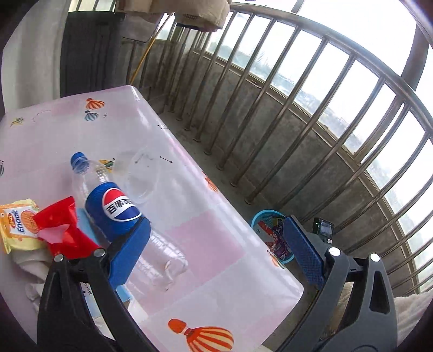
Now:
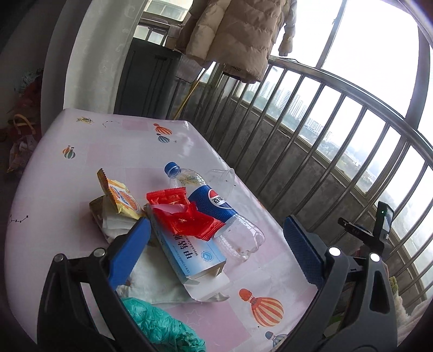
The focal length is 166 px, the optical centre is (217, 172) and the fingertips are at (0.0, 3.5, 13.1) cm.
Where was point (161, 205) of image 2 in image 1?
[45, 231]
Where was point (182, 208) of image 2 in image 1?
[64, 233]
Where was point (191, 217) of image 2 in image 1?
[76, 246]
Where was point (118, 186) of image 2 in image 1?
[21, 206]
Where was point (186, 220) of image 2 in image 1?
[68, 250]
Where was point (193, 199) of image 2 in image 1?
[89, 209]
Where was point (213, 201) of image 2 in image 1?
[108, 211]
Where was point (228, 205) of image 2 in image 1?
[133, 212]
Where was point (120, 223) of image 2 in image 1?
[24, 256]
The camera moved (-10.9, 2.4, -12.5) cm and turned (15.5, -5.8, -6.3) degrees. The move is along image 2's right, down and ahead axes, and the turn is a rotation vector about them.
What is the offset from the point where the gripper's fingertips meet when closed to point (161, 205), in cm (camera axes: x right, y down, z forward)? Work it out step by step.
Match in image 1: (45, 231)
Lens distortion: too large to triangulate
Estimated depth ≈ 22.6 cm
Right of the camera ≈ -8.1 cm
Down from the camera ≈ 4.7 cm
From the fingertips = (right, down, depth) - fingertips = (-8.1, 4.7, 22.6) - (0.0, 3.5, 13.1) = (-8.1, 1.2, 9.5) cm
Would closing now pinch that exact spot? no
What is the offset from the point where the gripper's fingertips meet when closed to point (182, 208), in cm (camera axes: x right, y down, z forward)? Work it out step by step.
Match in image 1: (64, 233)
Lens distortion: too large to triangulate
Estimated depth ≈ 23.2 cm
Right of the camera ≈ -5.1 cm
Down from the camera ≈ 5.1 cm
From the fingertips = (right, down, depth) - fingertips = (-5.1, 5.1, 23.2) - (0.0, 3.5, 13.1) = (-5.1, 1.6, 10.1) cm
Would closing now pinch that exact spot? no
